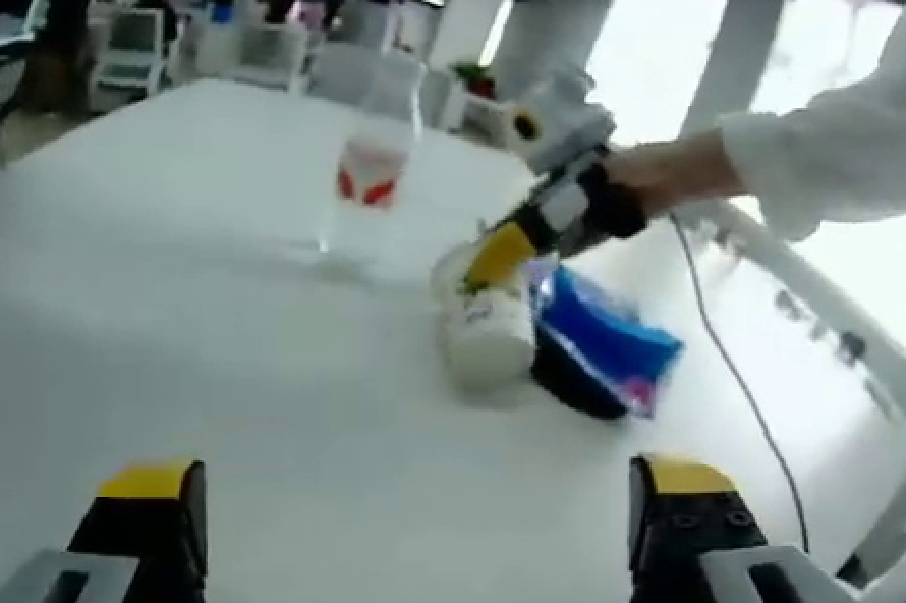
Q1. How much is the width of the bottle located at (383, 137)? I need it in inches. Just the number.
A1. 1.9

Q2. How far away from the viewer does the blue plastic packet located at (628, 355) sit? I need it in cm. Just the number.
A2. 30.3

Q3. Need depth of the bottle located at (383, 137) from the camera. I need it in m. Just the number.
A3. 0.298

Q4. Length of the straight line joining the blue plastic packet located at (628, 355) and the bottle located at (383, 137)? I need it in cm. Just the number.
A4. 24.9

